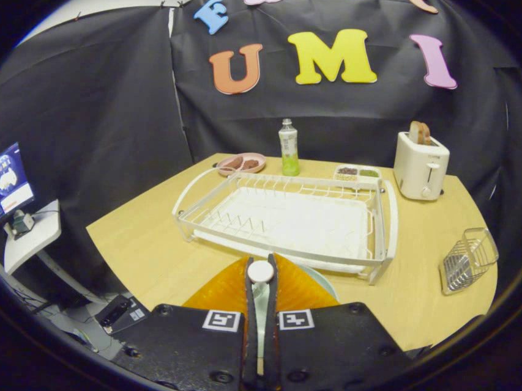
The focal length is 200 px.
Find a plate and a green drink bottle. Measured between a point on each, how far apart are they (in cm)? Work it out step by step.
Plate: pixel (249, 156), depth ≈ 88.7 cm
Green drink bottle: pixel (287, 134), depth ≈ 60.4 cm
Offset in the image plane ≈ 14.5 cm
Depth offset = 88.7 − 60.4 = 28.3 cm
Straight-line distance = √(offset in the image plane² + depth offset²) = √(14.5² + 28.3²) = 31.8 cm
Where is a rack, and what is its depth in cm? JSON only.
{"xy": [306, 219], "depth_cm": 43.1}
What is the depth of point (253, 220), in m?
0.443
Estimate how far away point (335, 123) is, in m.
0.758
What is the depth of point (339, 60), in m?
0.614
